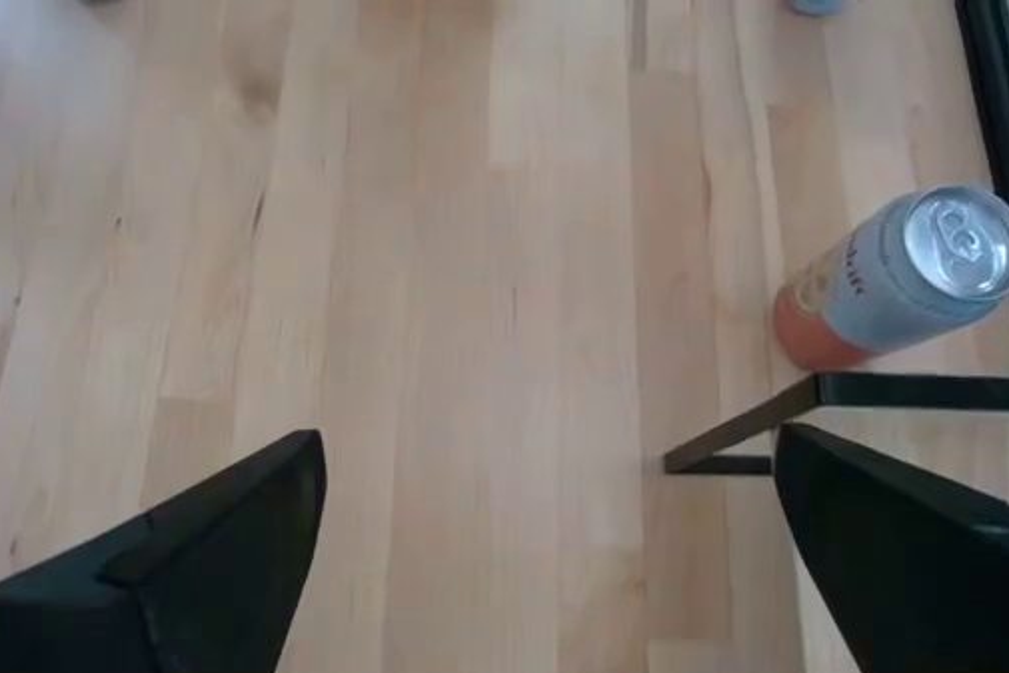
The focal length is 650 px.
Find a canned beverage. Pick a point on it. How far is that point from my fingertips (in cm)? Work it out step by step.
Where the fingertips would meet: pixel (552, 471), depth ≈ 10.9 cm
Canned beverage: pixel (918, 276), depth ≈ 27.9 cm
Ahead = object depth − fingertip depth = 27.9 − 10.9 = 17.0 cm
Right of the fingertips ≈ 17.5 cm
Down from the fingertips ≈ -5.5 cm
Distance = √(ahead² + right² + down²) = √(17.0² + 17.5² + (-5.5)²) = 25.0 cm
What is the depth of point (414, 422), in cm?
37.6
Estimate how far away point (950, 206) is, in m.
0.285
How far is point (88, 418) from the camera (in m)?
0.374
